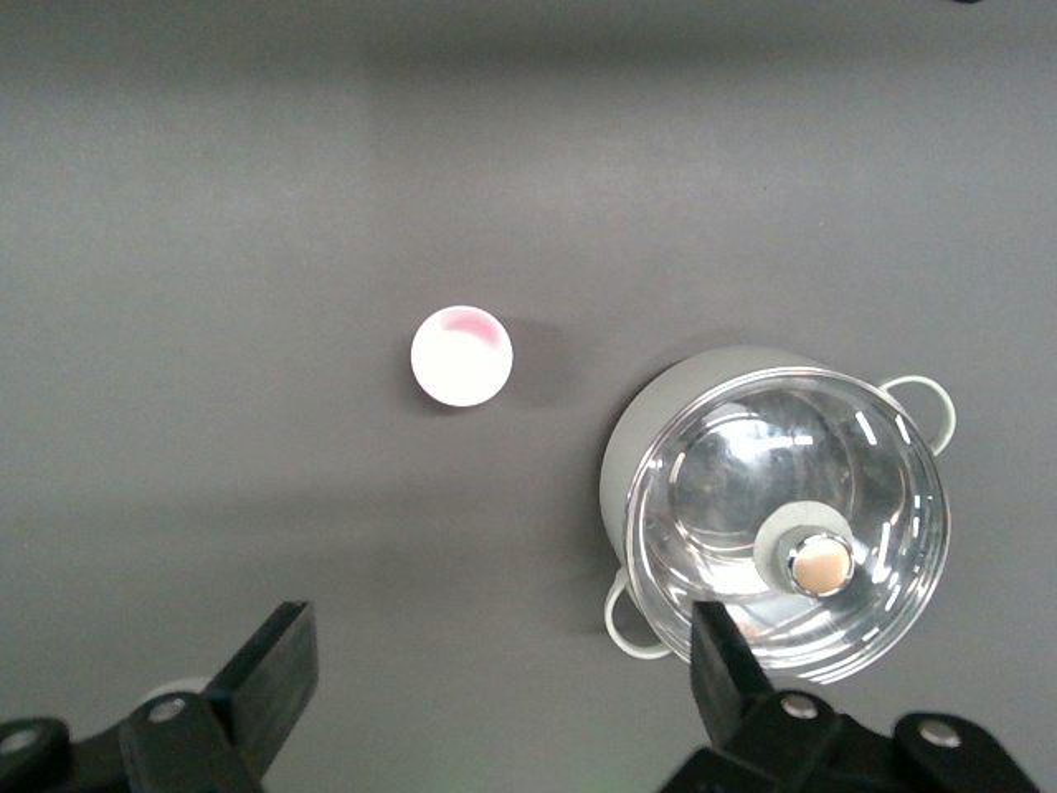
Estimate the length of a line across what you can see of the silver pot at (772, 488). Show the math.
Actual span ≈ 26.7 cm
Opposite edges: (599, 489), (946, 535)
Span in pixels = √((946 - 599)² + (535 - 489)²) = 350 px
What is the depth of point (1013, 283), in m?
0.58
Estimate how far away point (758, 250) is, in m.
0.57
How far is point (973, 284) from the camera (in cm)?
57.7
